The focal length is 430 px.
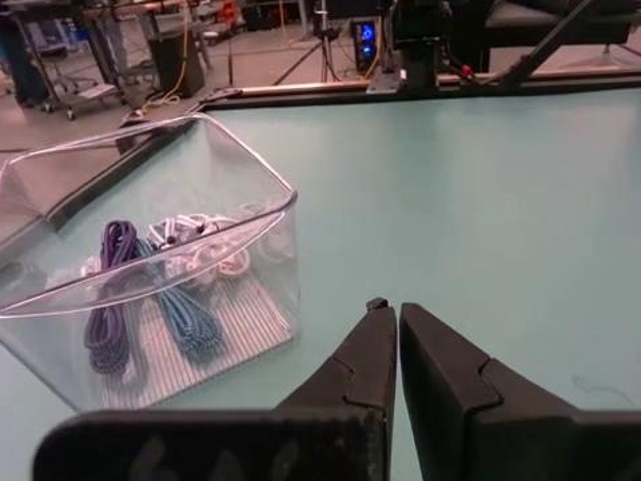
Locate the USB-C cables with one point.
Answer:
(186, 314)

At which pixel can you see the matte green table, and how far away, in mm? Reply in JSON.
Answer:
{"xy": [569, 202], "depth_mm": 320}

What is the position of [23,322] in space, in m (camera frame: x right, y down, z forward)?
(-0.128, 0.036, 0.197)

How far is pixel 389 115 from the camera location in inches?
20.35

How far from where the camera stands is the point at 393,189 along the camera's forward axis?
0.38m

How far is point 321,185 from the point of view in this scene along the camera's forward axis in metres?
0.41

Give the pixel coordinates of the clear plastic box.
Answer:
(22, 334)

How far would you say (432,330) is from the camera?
85 mm

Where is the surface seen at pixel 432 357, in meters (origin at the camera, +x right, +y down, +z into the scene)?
(0.020, 0.020, 0.074)

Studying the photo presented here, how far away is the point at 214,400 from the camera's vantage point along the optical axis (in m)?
0.24

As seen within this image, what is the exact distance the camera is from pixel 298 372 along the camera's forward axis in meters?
0.25

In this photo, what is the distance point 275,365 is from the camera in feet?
0.84

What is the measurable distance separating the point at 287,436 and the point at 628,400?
0.751 feet

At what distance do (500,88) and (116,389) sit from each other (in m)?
0.55

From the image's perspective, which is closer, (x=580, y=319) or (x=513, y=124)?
(x=580, y=319)

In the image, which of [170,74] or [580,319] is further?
[170,74]

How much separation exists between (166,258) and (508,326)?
0.19 m

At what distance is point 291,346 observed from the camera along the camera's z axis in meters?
0.26

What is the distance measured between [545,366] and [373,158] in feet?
0.89

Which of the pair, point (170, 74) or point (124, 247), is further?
point (170, 74)
